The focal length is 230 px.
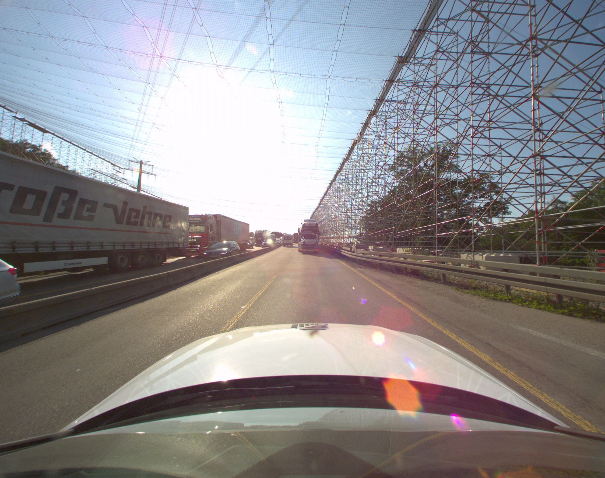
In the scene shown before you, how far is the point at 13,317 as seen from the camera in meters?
3.60

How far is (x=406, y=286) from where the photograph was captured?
717 centimetres

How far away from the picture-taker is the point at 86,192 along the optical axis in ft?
29.2

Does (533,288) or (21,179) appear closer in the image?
(533,288)

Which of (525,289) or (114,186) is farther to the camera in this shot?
(114,186)

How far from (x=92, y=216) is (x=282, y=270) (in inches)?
318

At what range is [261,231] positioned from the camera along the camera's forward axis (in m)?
53.2

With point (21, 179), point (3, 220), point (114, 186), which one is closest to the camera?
point (3, 220)

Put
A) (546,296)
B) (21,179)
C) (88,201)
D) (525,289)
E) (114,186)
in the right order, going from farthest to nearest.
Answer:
(114,186) > (88,201) > (21,179) > (525,289) > (546,296)

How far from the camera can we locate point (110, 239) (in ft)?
32.3

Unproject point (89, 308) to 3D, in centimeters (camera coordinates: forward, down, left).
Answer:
(475, 146, 456)

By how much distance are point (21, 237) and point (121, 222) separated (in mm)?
3792

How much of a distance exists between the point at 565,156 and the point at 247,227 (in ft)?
105

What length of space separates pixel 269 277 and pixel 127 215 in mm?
7906

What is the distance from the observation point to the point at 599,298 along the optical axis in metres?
4.08

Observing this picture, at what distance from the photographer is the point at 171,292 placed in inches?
264

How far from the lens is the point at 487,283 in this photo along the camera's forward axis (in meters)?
7.43

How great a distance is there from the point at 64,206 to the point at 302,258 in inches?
546

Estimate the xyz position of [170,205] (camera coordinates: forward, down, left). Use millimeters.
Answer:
(14288, -2023, 8626)

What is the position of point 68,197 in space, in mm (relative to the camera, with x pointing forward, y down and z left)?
(8216, -1440, 8631)

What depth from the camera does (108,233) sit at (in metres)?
9.87

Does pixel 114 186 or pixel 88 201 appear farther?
pixel 114 186

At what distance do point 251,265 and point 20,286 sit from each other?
941 centimetres
